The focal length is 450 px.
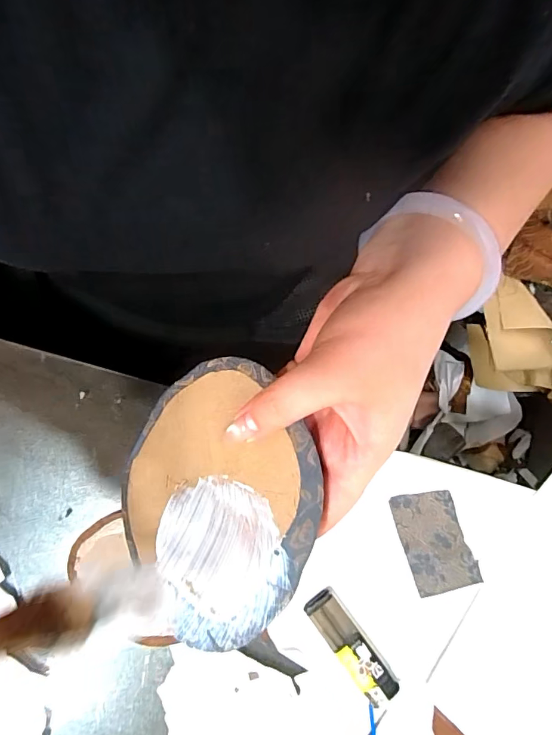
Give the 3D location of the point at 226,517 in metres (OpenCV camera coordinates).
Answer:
(-0.023, 0.069, 0.204)

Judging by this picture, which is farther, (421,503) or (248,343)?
(248,343)

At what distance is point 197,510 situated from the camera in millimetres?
205

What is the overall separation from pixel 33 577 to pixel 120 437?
11.2cm

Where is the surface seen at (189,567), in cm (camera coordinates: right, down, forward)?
(-3.8, 8.9, 19.6)

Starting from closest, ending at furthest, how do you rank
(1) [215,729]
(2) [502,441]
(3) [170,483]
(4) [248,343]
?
(3) [170,483]
(1) [215,729]
(4) [248,343]
(2) [502,441]

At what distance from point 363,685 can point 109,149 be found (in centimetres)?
35.5

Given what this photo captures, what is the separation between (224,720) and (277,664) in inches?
2.01

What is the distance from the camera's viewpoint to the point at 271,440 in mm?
219

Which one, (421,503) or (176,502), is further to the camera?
(421,503)

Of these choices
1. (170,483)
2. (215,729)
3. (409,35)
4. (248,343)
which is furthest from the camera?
(248,343)

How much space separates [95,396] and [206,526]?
0.188 meters

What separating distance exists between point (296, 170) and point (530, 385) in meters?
0.634

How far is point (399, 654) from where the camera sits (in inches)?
12.32

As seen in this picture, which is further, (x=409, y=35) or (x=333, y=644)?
(x=333, y=644)

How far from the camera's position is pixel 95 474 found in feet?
1.097

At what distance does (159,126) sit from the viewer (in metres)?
0.195

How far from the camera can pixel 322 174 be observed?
22.0 cm

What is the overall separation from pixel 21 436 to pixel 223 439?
0.692 ft

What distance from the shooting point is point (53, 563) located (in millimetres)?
317

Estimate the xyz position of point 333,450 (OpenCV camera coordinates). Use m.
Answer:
(0.028, 0.041, 0.221)

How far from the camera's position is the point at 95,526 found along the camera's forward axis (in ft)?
1.064

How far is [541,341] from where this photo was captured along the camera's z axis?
2.282 feet
